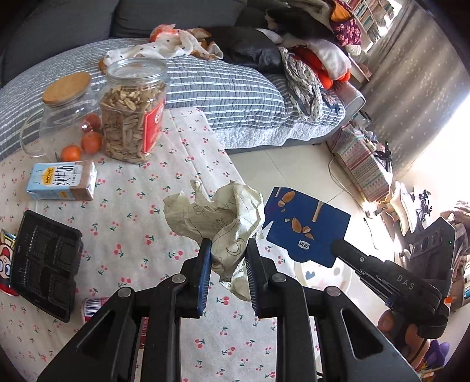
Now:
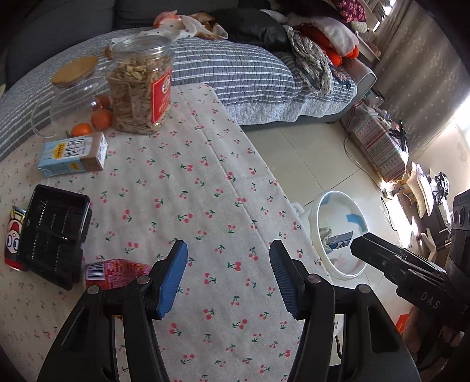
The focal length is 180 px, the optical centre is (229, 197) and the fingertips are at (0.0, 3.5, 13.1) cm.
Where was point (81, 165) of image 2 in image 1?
[70, 194]
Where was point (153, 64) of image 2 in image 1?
[147, 91]
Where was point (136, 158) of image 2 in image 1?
[127, 190]
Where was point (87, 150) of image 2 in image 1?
[77, 179]
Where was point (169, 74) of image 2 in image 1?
[162, 102]
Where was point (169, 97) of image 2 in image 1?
[160, 125]
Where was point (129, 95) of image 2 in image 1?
[121, 123]
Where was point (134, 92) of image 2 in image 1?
[126, 122]
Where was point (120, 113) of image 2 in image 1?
[110, 139]
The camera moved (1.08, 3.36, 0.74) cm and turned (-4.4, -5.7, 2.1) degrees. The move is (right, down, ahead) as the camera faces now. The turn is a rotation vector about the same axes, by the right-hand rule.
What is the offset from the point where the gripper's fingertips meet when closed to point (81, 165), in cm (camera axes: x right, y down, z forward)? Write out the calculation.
Same point in image 1: (70, 194)
Lens distortion: too large to triangulate
Depth by eye ≈ 18.2 cm
Right of the camera ≈ -20.4 cm
Down from the camera ≈ -4.5 cm
Offset = (right, down, depth) - fingertips = (-20.4, -4.5, 18.2) - (0.0, 3.5, 13.1) = (-20.4, -8.0, 5.1) cm
Between the fingers? no
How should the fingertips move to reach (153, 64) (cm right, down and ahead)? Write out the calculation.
Same point in image 1: (147, 91)
Lens distortion: too large to triangulate
Depth by eye ≈ 16.6 cm
Right of the camera ≈ -9.6 cm
Down from the camera ≈ -16.9 cm
Offset = (right, down, depth) - fingertips = (-9.6, -16.9, 16.6) - (0.0, 3.5, 13.1) = (-9.6, -20.4, 3.5) cm
Between the fingers? no
